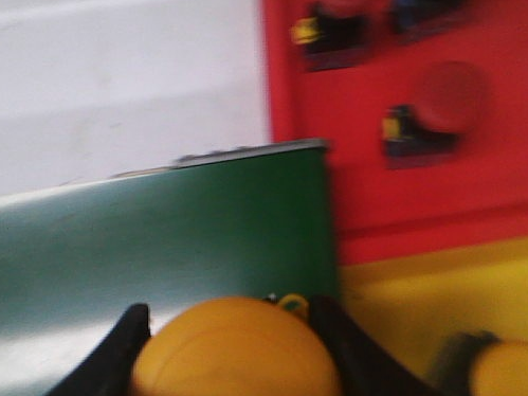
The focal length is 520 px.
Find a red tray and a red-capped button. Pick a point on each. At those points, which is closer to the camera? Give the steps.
Red tray: at (502, 190), depth ≈ 31.2 cm
Red-capped button: at (451, 102), depth ≈ 25.0 cm
Depths: 25.0 < 31.2
Closer to the camera: red-capped button
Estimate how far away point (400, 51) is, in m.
0.340
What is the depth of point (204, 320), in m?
0.091
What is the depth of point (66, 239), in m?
0.255
